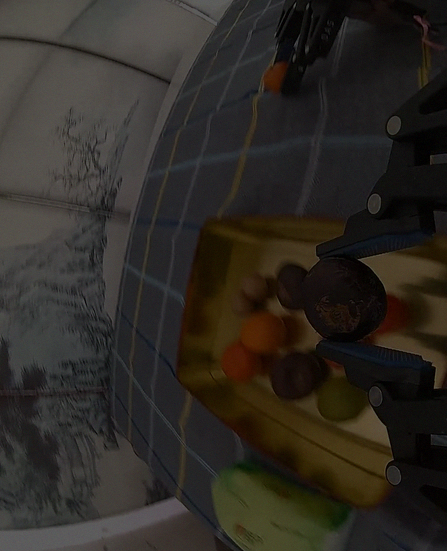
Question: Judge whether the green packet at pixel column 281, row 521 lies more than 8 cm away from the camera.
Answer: Yes.

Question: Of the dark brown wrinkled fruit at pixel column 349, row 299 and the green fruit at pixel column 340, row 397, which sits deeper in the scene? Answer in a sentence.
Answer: The green fruit, it's more distant.

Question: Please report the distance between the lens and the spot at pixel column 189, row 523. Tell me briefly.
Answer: 69.2 cm from the camera.

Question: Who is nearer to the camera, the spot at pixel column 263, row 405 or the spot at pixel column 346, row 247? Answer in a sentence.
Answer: The nearer one is the spot at pixel column 346, row 247.

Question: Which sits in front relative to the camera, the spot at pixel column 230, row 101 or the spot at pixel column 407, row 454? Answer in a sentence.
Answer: That would be the spot at pixel column 407, row 454.

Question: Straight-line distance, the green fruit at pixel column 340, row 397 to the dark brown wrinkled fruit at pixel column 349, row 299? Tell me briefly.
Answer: About 9.9 cm apart.

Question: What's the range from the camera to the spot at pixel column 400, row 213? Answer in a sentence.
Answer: Its depth is about 6.5 cm.

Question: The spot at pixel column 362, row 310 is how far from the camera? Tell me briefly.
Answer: Close to 9.2 cm.

